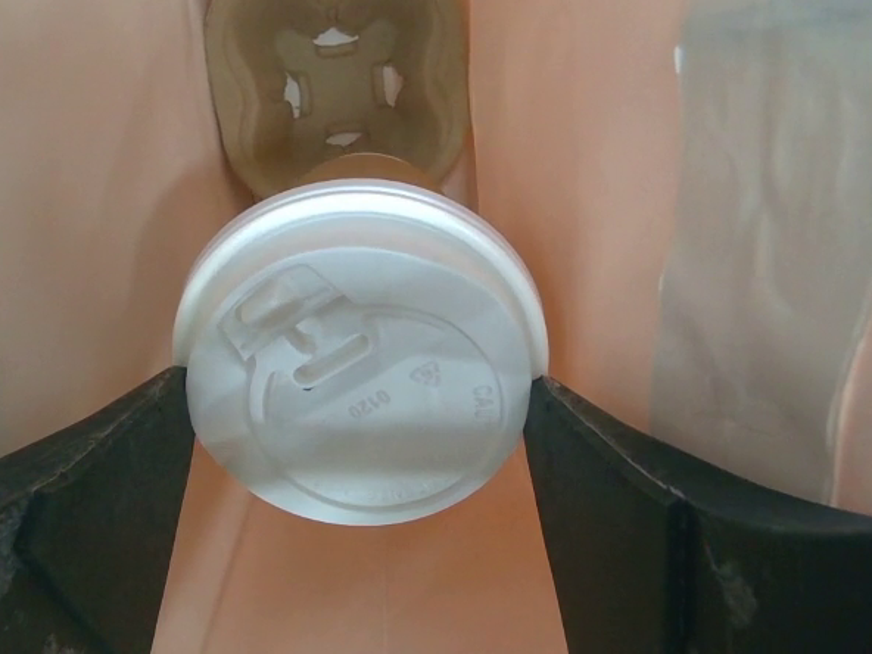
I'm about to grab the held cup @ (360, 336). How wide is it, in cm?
~8.1 cm
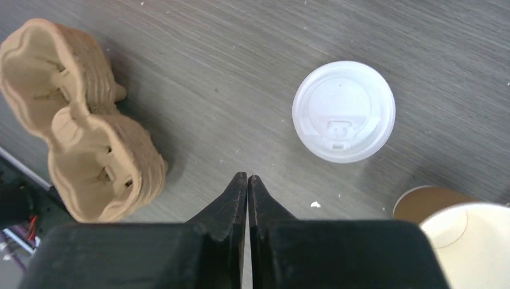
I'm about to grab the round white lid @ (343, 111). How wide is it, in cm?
~9.3 cm
